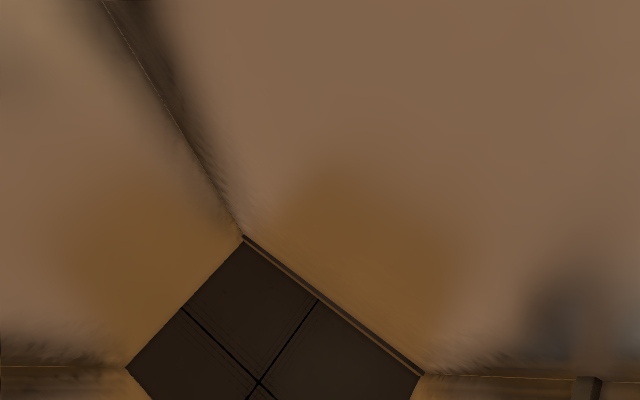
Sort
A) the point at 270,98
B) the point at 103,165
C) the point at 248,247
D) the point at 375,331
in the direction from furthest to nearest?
1. the point at 248,247
2. the point at 375,331
3. the point at 103,165
4. the point at 270,98

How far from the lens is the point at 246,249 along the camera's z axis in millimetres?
1551

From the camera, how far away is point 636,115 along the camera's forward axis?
191 millimetres

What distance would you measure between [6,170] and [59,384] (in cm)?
73.2

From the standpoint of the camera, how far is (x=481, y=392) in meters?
0.732

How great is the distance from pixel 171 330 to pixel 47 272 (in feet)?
2.381

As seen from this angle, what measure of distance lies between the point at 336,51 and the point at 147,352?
1540mm

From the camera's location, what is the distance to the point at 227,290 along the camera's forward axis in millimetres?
1442

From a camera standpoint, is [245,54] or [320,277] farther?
[320,277]

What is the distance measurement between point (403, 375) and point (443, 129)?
128.9 cm

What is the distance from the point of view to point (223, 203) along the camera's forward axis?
124.8cm

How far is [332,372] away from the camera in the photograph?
1.256 m

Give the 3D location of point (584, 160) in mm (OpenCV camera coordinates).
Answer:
(213, -32, 231)

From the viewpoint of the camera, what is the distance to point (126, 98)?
69.7 cm

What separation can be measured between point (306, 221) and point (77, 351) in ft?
3.161

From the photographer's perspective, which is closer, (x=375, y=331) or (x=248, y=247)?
(x=375, y=331)

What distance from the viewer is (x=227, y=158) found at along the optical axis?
78.7 centimetres

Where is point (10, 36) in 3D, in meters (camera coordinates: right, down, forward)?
(-0.529, -0.279, 0.491)

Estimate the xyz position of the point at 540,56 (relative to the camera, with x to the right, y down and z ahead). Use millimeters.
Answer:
(154, -100, 200)

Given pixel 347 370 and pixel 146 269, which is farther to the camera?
pixel 347 370

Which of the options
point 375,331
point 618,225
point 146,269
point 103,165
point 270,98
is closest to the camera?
point 618,225

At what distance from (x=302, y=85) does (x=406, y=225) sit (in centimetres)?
26.8

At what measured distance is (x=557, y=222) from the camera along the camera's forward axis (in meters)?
0.288
